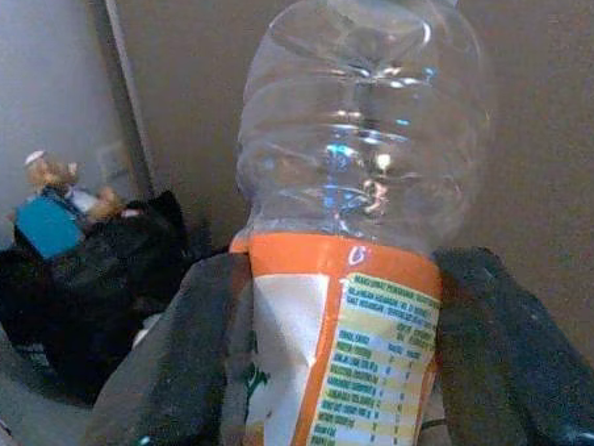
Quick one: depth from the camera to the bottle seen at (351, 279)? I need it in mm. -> 86 millimeters.
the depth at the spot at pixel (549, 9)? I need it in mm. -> 620 millimeters.
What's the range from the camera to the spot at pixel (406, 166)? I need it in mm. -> 93 millimeters.
